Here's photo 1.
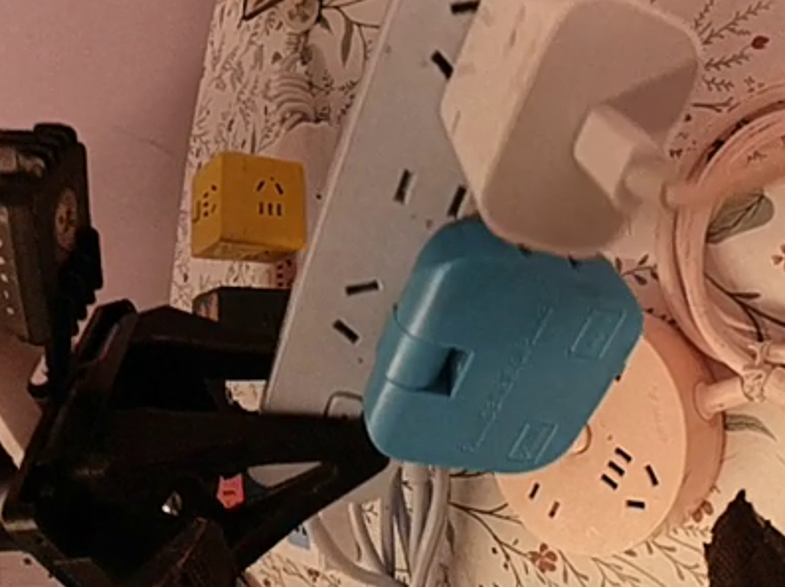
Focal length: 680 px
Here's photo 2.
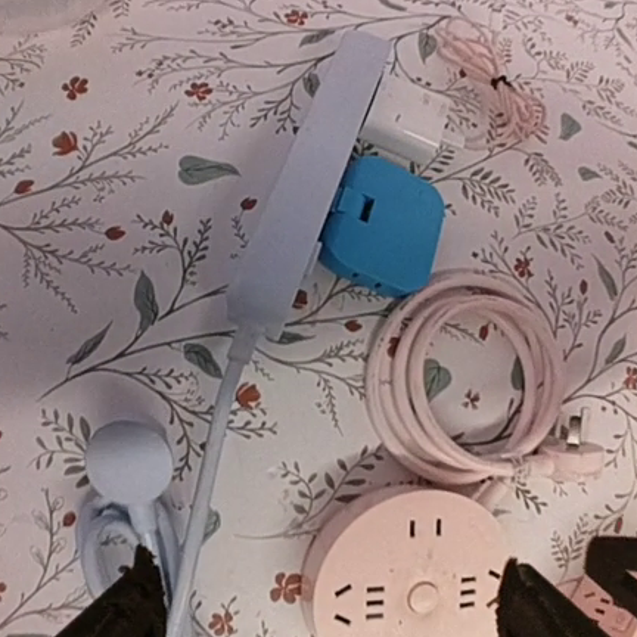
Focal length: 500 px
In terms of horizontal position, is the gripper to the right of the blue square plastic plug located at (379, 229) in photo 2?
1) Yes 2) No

2) No

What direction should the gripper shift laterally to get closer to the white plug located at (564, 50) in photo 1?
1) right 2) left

1) right

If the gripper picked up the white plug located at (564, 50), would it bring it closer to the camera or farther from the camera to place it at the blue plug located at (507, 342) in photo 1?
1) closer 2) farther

2) farther

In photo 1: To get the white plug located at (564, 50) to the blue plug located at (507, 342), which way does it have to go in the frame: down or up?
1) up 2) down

2) down

